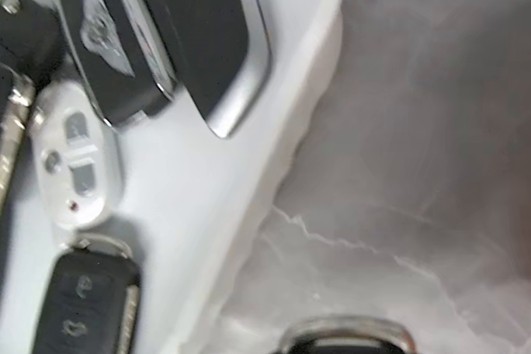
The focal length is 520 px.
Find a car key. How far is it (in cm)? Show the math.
Location: (88, 311)
Edges: (36, 333), (129, 351)
Span in pixels = √((129 - 36)² + (351 - 333)²) = 95 px
Actual span ≈ 3.4 cm
Distance = focal length · actual span / span in pixels = 520 · 3.4 / 95 = 18.6 cm
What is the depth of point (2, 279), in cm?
20.9
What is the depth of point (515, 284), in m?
0.18
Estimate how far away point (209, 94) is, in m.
0.19
